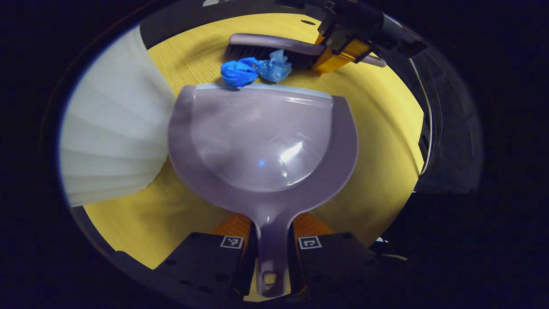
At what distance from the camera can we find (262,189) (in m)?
0.152

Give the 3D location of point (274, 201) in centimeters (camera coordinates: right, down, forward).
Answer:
(0.0, 5.4, 13.5)

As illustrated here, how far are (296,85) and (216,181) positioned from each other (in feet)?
0.630

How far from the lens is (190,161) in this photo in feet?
0.426

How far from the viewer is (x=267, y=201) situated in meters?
0.135

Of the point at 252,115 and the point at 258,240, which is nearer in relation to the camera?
the point at 258,240

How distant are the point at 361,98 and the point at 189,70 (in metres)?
0.327

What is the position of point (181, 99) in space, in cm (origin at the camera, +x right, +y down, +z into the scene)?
(-11.3, -7.6, 13.4)

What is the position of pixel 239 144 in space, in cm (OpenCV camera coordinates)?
(-4.0, -1.3, 15.9)

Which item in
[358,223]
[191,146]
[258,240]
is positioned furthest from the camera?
[358,223]

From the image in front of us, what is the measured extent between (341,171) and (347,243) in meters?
0.091

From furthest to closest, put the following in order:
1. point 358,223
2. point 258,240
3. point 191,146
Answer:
1. point 358,223
2. point 191,146
3. point 258,240

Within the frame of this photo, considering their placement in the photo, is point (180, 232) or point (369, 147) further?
point (369, 147)

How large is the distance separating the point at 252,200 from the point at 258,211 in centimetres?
1.8

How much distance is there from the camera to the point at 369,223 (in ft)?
0.669

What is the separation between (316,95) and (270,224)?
188 millimetres

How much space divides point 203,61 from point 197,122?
15.6cm

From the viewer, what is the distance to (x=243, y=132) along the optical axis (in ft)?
0.532

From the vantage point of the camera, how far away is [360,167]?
0.669 ft

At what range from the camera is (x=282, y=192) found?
150mm

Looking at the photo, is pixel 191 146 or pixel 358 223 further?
pixel 358 223

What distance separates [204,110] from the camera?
15.4cm

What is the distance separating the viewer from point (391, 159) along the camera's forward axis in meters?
0.222
